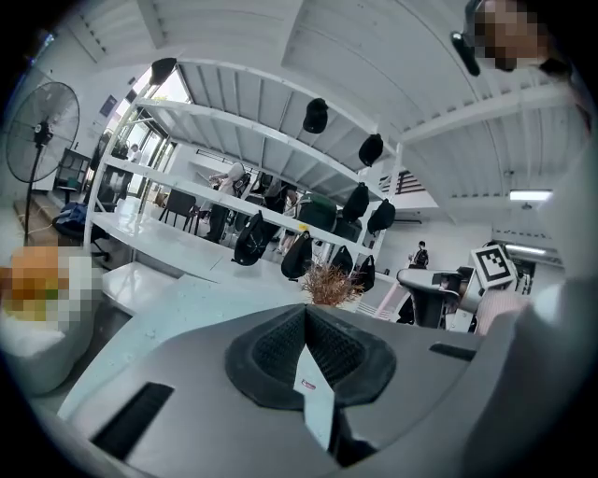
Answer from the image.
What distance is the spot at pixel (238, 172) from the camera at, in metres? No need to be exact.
2.13 m.
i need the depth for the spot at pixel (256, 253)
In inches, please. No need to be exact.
26 in.
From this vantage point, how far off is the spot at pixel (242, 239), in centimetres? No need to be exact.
63 cm.
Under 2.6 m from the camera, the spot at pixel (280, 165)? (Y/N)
Y.
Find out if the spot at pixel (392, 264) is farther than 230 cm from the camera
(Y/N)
Y.
